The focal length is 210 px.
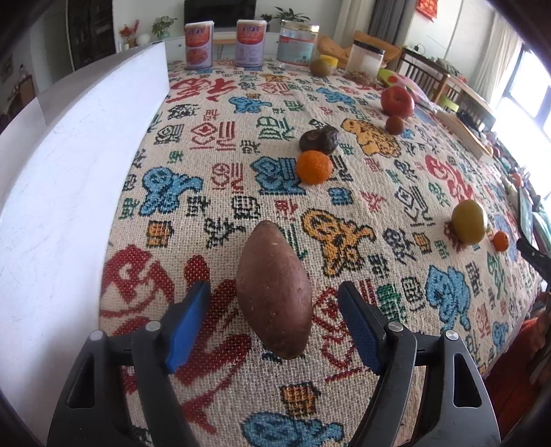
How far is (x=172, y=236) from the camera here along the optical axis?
0.473 feet

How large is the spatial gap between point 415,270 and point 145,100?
0.34 m

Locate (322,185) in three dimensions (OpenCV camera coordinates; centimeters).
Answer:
(4.6, -3.9, 19.0)

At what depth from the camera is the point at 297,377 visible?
0.10m

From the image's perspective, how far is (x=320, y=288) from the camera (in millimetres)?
136

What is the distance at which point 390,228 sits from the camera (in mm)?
171

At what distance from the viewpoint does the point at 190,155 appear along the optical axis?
0.19 metres

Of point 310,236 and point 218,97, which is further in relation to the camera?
point 218,97

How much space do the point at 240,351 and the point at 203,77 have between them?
443 millimetres

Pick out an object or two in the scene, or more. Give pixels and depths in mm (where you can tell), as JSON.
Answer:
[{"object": "white board", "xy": [69, 172]}, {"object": "red apple", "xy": [397, 100], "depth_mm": 283}, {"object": "small brown fruit", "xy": [394, 124], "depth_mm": 260}, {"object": "mandarin", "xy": [314, 167], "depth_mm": 170}, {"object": "dark wrinkled fruit", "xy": [319, 138], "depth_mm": 191}, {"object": "reddish-brown sweet potato", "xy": [274, 292], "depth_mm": 94}]

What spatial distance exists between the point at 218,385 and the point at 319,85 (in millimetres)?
467

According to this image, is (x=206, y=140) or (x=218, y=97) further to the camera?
(x=218, y=97)

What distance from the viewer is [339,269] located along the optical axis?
14.6 cm

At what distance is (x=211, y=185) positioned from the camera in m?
0.17

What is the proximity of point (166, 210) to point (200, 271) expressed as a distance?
0.06 m

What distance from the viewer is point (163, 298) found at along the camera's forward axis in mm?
120

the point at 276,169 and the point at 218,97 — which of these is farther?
the point at 218,97

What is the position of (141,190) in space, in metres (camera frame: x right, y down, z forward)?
(-0.119, -0.034, 0.164)
